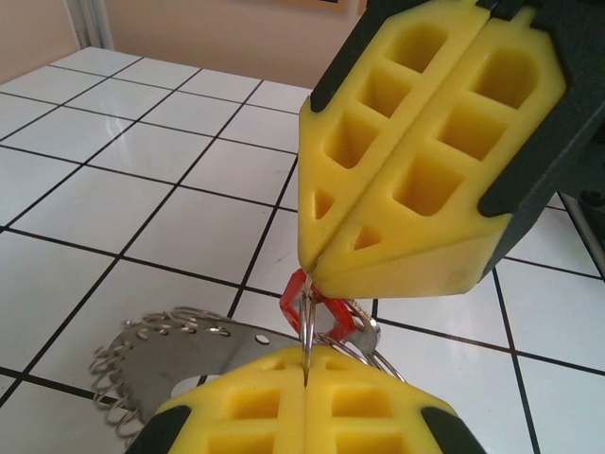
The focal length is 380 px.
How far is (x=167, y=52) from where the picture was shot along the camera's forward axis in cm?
64.1

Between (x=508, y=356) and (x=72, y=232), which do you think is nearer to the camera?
(x=508, y=356)

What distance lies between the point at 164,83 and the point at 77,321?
1.298ft

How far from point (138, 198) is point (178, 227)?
0.057 m

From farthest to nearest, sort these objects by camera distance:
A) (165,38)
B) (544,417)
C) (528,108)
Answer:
(165,38), (544,417), (528,108)

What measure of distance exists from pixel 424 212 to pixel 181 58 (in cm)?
67.3

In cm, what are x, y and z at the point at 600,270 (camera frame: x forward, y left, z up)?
(33.6, -27.3, -3.8)

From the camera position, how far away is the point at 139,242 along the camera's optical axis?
302 millimetres

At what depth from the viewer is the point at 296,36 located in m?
0.579

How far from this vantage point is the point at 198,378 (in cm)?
22.4

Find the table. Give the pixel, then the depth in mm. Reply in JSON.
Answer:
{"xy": [112, 218], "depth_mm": 320}

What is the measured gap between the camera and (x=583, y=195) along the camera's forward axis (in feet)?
0.362

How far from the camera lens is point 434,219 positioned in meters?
0.069

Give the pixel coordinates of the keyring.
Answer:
[307,326]

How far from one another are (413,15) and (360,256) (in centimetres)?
5.3

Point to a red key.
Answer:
(334,312)

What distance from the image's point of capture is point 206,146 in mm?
420

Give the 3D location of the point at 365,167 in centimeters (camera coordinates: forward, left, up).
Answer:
(7.7, -1.3, 1.3)

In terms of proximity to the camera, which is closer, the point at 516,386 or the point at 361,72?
the point at 361,72

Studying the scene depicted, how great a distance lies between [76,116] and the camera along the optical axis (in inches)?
17.23
